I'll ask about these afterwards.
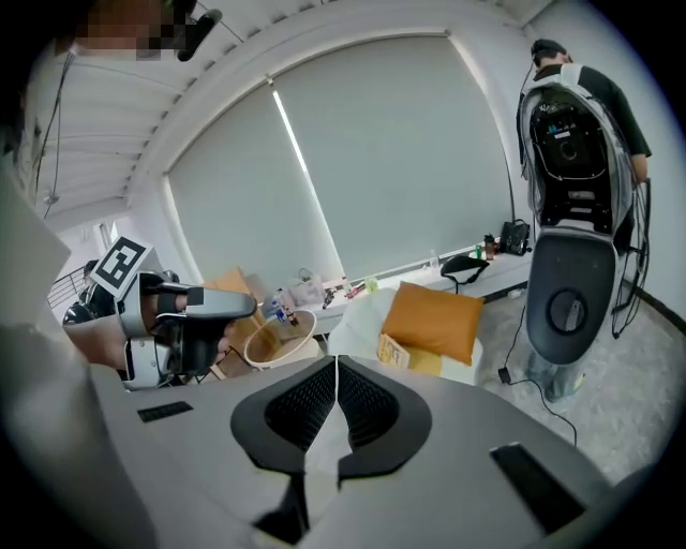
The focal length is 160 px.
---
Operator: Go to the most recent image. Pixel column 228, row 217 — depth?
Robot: 1.388 metres
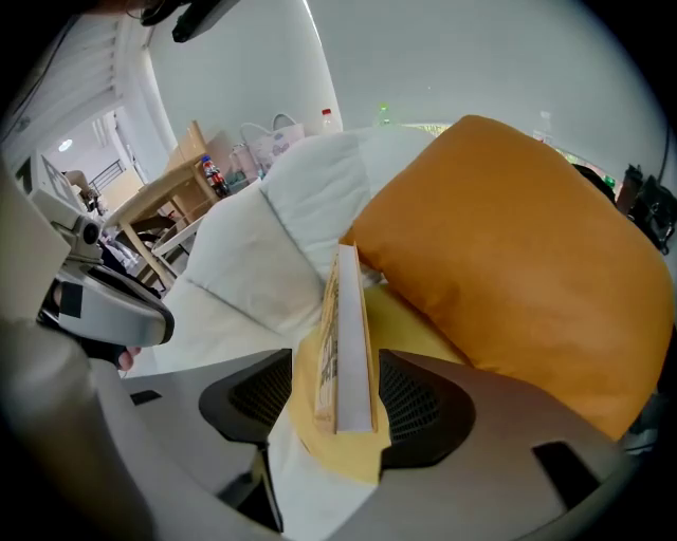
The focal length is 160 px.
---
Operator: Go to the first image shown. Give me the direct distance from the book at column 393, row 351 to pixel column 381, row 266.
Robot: 0.773 metres
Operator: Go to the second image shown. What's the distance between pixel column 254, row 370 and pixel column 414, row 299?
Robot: 0.196 metres
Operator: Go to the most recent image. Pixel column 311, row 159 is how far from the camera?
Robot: 0.285 metres
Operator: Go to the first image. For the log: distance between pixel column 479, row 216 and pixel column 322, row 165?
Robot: 1.386 metres
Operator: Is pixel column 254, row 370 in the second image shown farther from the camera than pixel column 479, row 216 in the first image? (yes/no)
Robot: no
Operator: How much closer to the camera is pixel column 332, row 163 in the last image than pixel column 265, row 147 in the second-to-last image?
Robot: 0.829 metres
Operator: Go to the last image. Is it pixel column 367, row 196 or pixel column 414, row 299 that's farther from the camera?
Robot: pixel column 367, row 196
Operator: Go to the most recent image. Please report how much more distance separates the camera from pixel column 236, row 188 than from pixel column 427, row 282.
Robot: 0.684 metres
